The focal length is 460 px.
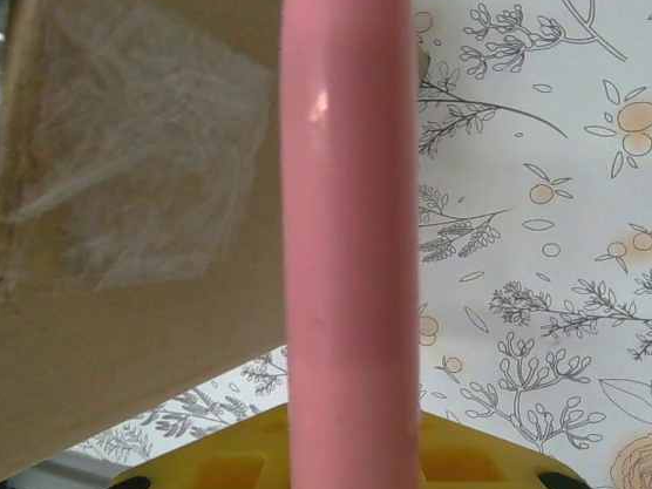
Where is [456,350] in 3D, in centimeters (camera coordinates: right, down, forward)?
(5.7, 4.6, 19.9)

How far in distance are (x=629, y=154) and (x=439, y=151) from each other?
0.072 meters

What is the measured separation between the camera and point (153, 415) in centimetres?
27.8

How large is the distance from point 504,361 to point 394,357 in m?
0.165

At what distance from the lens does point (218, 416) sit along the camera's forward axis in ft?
0.843

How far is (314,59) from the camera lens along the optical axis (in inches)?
1.71

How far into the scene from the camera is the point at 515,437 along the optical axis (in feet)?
0.625

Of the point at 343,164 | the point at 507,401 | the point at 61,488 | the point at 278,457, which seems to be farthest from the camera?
the point at 61,488

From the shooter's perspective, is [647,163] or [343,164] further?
[647,163]

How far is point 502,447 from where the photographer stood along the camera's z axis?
6.9cm

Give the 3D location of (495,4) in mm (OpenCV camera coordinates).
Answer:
(69, -98, 185)

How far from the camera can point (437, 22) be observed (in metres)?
0.195

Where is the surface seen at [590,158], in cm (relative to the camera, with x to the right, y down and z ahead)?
(10.2, -3.3, 17.3)

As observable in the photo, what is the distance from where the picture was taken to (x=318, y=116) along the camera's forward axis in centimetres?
4.4

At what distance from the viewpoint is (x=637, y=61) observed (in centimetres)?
16.6

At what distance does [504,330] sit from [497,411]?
0.036 metres

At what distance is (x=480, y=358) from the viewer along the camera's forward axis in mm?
195

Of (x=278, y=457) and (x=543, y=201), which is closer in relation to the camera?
(x=278, y=457)

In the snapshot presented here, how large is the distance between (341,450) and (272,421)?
0.040 m

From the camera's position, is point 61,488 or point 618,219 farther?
point 61,488

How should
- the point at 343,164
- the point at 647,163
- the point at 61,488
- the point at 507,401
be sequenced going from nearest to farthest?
the point at 343,164 → the point at 647,163 → the point at 507,401 → the point at 61,488

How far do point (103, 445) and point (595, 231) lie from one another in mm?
310

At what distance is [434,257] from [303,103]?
0.166 metres
